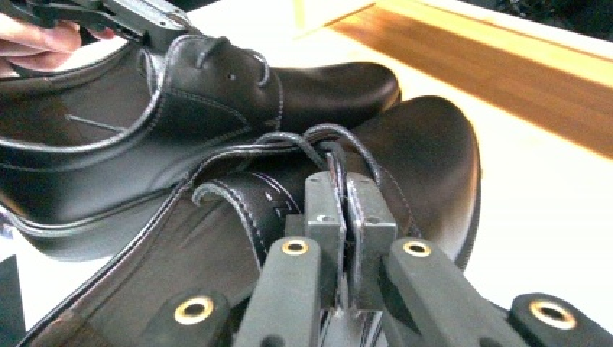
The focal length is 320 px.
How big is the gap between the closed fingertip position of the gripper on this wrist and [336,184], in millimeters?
14

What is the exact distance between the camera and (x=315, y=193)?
92 millimetres

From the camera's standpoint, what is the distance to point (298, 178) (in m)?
0.123

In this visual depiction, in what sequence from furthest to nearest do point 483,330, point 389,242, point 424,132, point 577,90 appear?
point 577,90 → point 424,132 → point 389,242 → point 483,330

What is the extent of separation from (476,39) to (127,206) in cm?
38.2

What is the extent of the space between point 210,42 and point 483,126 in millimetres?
223

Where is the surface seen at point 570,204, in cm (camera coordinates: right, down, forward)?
(17.4, 2.1, 20.6)

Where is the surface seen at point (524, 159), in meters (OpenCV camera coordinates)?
(0.164, -0.010, 0.234)

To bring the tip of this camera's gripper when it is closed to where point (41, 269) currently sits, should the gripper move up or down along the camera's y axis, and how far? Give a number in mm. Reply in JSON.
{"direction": "down", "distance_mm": 62}

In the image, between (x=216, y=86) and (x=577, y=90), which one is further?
(x=577, y=90)

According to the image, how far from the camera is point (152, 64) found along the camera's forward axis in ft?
0.581

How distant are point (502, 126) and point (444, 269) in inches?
9.69

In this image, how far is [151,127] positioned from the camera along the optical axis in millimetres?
151

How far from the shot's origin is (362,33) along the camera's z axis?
38.9 cm

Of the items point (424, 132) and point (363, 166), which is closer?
point (363, 166)

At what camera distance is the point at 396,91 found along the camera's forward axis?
25.7 cm

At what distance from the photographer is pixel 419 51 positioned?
0.348 m

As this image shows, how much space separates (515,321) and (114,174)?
0.163 m

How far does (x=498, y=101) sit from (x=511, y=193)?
104 millimetres

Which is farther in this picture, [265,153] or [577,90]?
[577,90]

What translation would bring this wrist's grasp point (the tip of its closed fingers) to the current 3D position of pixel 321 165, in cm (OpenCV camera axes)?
(-0.2, -1.0, 2.2)

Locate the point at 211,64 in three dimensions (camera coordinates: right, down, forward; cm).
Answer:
(-4.8, -5.6, 16.1)

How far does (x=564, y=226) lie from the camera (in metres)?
0.198

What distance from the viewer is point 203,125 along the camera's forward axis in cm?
16.6

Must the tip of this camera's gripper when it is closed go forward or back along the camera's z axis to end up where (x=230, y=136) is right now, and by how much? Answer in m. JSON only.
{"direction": "forward", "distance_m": 0.066}

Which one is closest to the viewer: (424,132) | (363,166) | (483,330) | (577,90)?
(483,330)

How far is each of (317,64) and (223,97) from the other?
210 millimetres
